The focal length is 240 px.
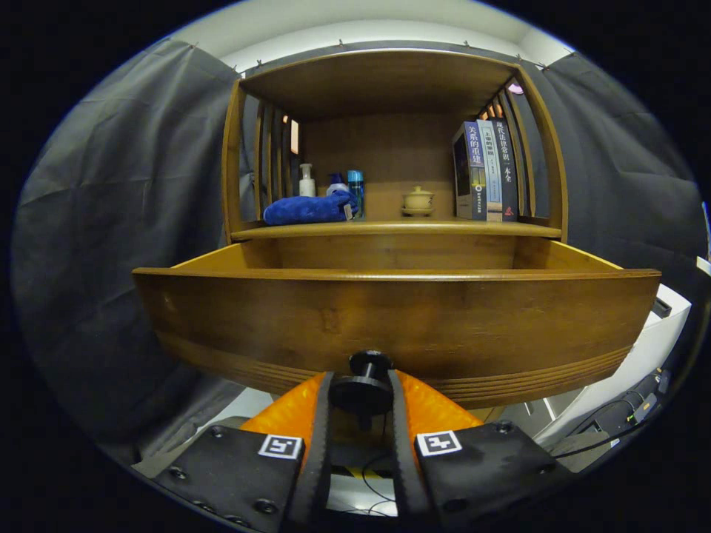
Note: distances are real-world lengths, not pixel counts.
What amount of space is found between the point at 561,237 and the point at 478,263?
179 mm

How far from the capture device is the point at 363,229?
0.365 meters

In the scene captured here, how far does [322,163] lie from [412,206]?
335mm

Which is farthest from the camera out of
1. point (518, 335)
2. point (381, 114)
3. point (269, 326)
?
point (381, 114)

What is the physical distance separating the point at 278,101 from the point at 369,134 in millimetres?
304

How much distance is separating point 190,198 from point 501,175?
106.5 centimetres

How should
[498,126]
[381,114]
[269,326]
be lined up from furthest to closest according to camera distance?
[381,114] → [498,126] → [269,326]

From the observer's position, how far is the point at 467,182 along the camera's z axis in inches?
18.46

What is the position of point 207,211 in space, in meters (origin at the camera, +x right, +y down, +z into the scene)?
(-0.649, -0.284, 0.901)

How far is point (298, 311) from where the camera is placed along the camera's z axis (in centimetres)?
15.0

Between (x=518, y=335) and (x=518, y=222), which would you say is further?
(x=518, y=222)

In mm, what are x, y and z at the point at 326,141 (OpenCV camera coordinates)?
(-94, -463, 679)

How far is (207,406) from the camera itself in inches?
28.02

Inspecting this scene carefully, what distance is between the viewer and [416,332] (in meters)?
0.139

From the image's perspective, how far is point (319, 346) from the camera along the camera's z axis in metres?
0.157

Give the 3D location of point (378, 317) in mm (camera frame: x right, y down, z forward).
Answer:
(14, 35, 140)

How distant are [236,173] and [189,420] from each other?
1067 millimetres

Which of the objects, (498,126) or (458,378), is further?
(498,126)

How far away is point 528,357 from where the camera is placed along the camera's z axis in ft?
0.432

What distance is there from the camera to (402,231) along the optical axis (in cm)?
35.4

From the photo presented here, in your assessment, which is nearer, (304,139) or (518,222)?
(518,222)

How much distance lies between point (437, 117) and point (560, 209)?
1.758ft

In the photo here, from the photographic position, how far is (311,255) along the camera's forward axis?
48.7 cm
